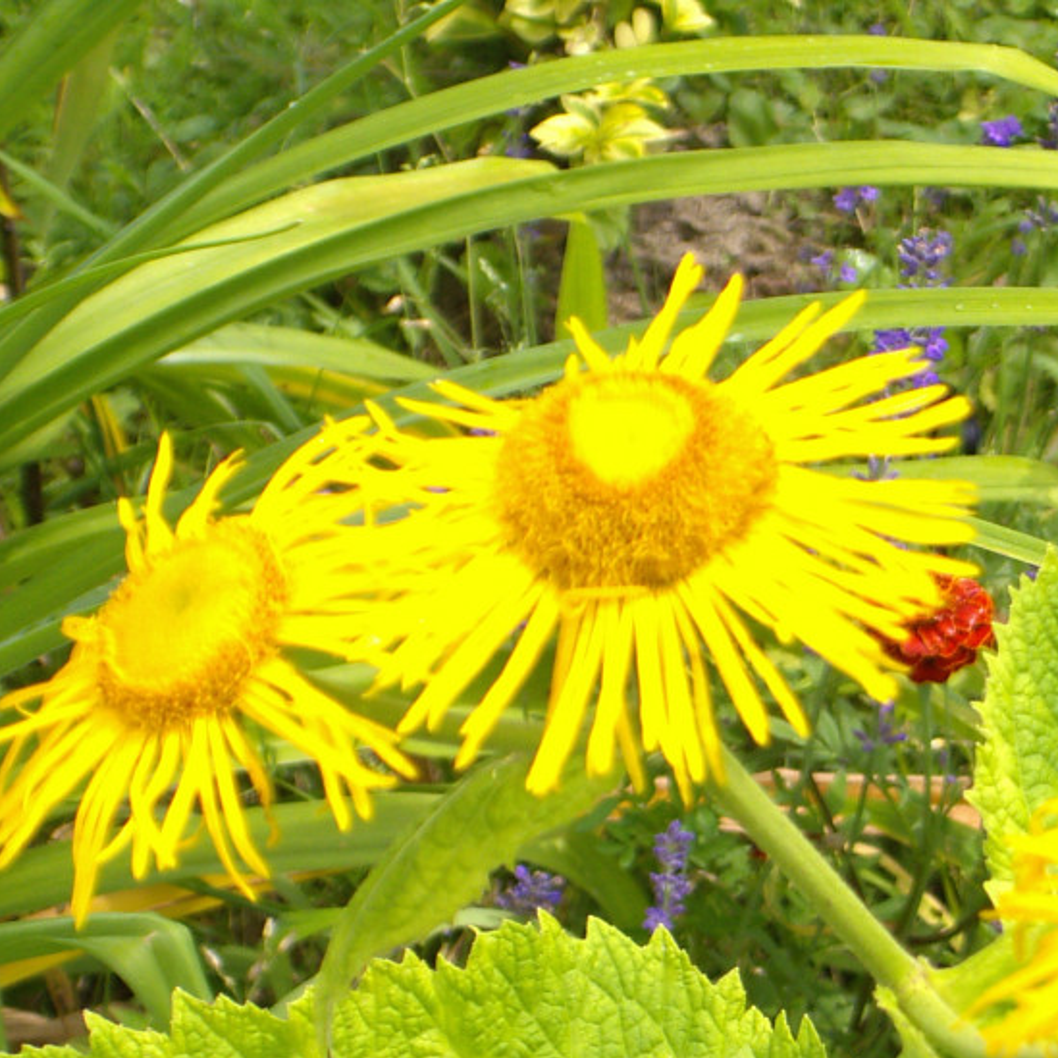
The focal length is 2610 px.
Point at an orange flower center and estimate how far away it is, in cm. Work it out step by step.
Position in the image: (631, 480)
Opposite edges: (494, 503), (775, 455)
Size in the image = sqrt((775 - 494)^2 + (503 - 455)^2) = 285 px
Actual size: about 3.1 cm
Distance from the camera = focal length * actual size / size in the image = 2610 * 3.1 / 285 = 28.4 cm
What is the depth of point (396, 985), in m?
0.341
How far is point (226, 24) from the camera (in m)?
0.758
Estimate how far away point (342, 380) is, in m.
0.590
